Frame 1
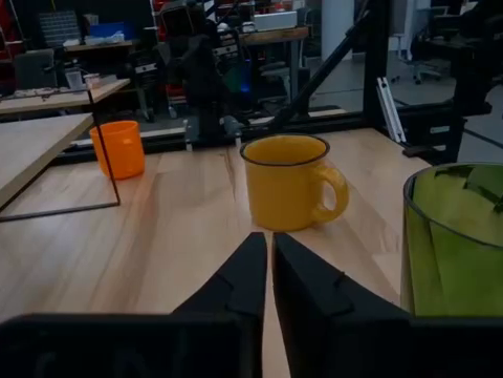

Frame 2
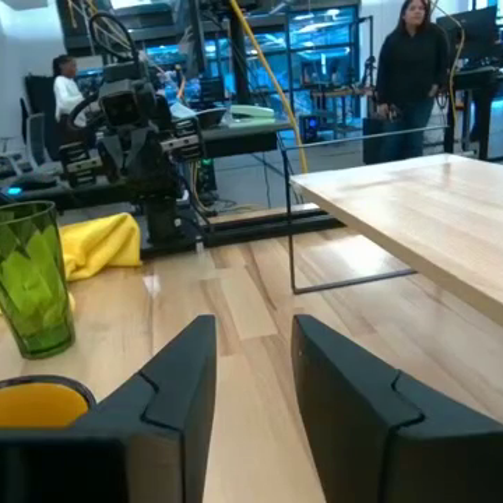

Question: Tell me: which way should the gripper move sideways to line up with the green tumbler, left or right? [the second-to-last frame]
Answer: right

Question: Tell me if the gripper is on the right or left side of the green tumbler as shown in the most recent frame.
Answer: right

